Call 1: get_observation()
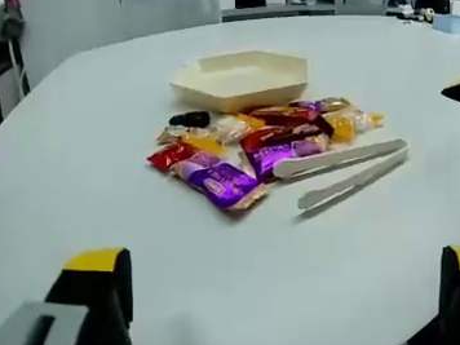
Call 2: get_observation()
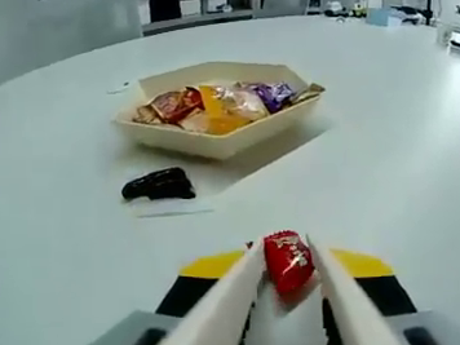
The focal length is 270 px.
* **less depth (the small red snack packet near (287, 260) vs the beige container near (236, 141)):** small red snack packet
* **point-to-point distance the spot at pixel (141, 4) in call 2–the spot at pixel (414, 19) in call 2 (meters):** 2.129
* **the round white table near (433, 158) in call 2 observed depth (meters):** 0.194
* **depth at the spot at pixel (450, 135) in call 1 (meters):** 0.250
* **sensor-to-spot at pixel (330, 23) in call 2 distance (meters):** 0.979
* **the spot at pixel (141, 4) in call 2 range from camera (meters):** 1.940
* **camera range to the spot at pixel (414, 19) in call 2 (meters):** 1.204
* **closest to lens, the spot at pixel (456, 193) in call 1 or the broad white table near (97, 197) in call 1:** spot at pixel (456, 193) in call 1
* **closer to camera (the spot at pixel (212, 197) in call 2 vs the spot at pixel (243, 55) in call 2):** spot at pixel (212, 197) in call 2
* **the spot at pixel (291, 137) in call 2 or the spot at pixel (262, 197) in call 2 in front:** spot at pixel (262, 197) in call 2
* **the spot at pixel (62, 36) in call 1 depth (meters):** 1.923
